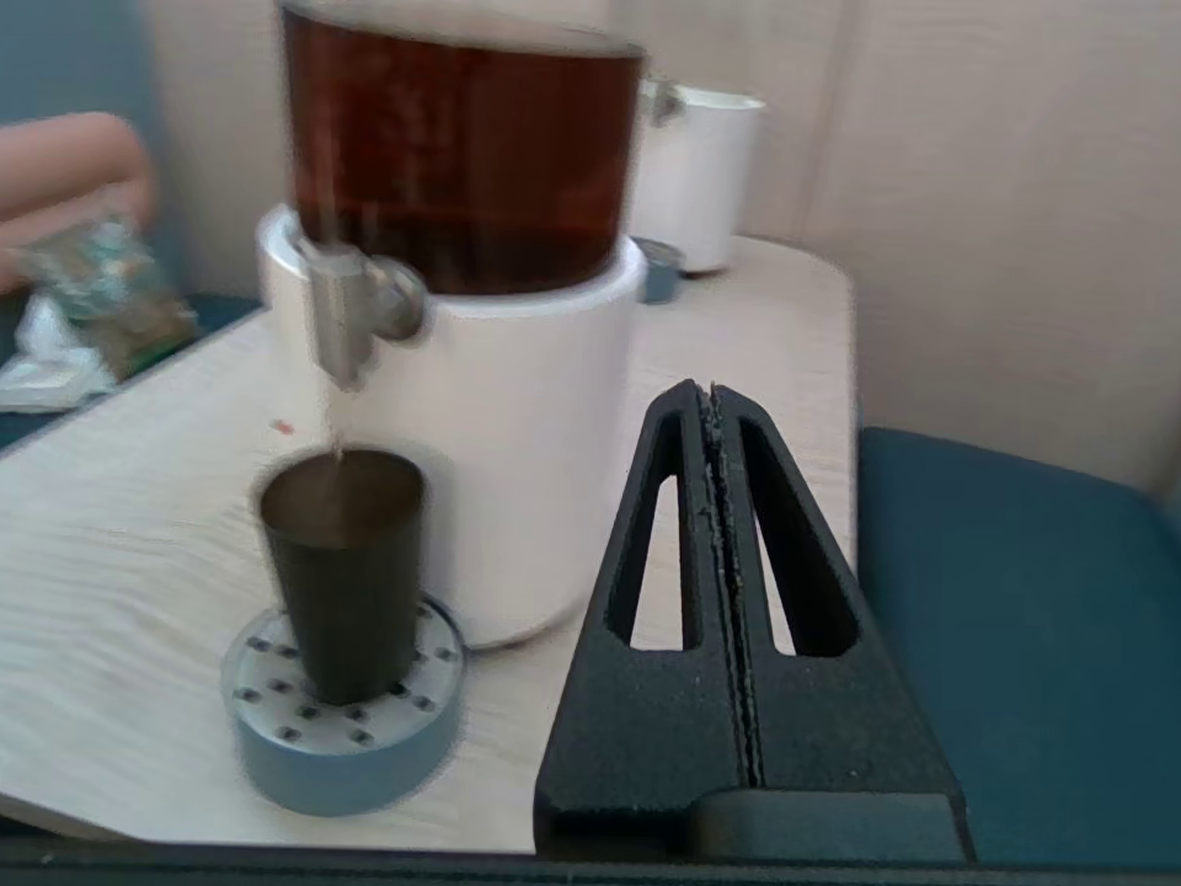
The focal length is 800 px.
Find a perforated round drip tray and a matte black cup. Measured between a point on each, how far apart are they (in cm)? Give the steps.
Perforated round drip tray: pixel (345, 725), depth ~ 39.3 cm
Matte black cup: pixel (341, 566), depth ~ 34.5 cm
Difference in the image plane ~ 8.7 cm
Depth difference = 39.3 - 34.5 = 4.8 cm
Total distance = sqrt(difference in the image plane**2 + depth difference**2) = sqrt(8.7**2 + 4.8**2) = 9.9 cm
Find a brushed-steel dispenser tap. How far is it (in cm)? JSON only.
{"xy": [341, 308], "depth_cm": 32.5}
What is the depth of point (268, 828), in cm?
38.9
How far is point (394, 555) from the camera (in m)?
0.357
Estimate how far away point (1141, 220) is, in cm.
121.4
